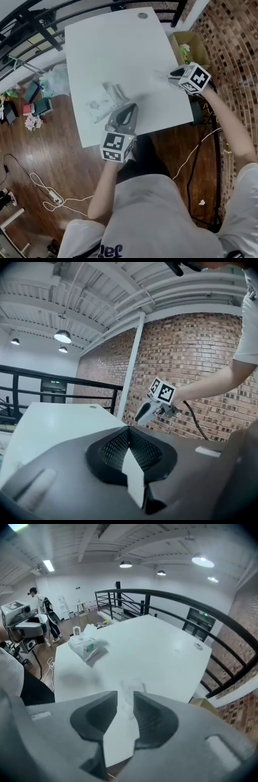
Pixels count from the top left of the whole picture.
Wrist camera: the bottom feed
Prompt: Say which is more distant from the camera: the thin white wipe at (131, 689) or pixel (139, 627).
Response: pixel (139, 627)

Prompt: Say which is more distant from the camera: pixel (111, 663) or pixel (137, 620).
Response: pixel (137, 620)

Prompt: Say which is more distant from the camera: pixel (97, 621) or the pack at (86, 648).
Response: pixel (97, 621)

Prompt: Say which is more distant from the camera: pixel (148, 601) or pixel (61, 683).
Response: pixel (148, 601)

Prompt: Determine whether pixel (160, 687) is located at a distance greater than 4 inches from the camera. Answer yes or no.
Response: yes

